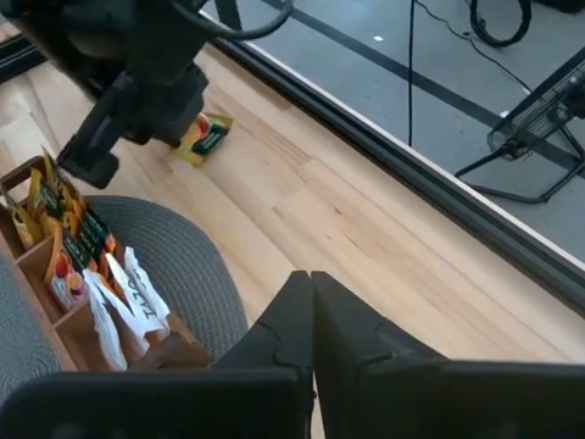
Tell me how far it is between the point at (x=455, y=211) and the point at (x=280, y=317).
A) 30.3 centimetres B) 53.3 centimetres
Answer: A) 30.3 centimetres
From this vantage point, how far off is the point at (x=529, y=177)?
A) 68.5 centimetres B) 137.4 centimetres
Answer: B) 137.4 centimetres
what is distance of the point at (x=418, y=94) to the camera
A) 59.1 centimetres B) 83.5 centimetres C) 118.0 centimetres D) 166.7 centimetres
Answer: D) 166.7 centimetres
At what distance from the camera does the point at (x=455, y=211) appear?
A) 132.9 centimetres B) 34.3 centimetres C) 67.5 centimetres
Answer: B) 34.3 centimetres
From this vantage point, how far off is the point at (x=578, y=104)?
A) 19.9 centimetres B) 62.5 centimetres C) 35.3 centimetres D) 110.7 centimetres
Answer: D) 110.7 centimetres
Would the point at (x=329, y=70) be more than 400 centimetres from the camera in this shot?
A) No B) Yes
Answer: A) No
